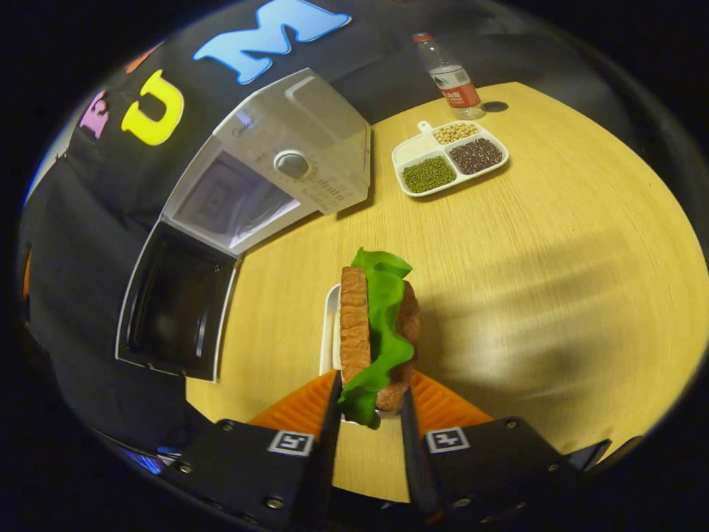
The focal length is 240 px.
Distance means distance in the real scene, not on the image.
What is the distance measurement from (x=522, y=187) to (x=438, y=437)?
272 mm

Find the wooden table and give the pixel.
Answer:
(556,252)

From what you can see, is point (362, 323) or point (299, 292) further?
point (299, 292)

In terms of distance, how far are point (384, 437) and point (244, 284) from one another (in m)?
0.450

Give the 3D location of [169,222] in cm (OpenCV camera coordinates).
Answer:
(-41.4, -11.1, 39.8)

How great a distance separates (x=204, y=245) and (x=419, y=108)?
603 mm

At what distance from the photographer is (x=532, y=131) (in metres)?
0.210

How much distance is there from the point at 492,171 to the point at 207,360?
0.663m

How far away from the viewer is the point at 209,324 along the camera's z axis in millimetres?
456

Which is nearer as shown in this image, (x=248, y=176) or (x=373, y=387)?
(x=373, y=387)

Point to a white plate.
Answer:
(329, 324)

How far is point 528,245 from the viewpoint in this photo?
17.9cm

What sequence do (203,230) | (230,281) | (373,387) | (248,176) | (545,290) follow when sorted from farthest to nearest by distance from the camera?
(230,281), (203,230), (248,176), (545,290), (373,387)

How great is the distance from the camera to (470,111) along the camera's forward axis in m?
0.273

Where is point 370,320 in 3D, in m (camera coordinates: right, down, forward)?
(0.008, 0.033, 0.123)

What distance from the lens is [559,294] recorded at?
0.474 ft

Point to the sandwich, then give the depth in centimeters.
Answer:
(376, 332), 12.0 centimeters

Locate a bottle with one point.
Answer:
(453, 77)

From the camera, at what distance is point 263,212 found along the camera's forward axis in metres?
0.418

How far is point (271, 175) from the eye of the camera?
0.282 metres

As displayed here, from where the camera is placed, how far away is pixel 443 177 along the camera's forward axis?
0.879 ft
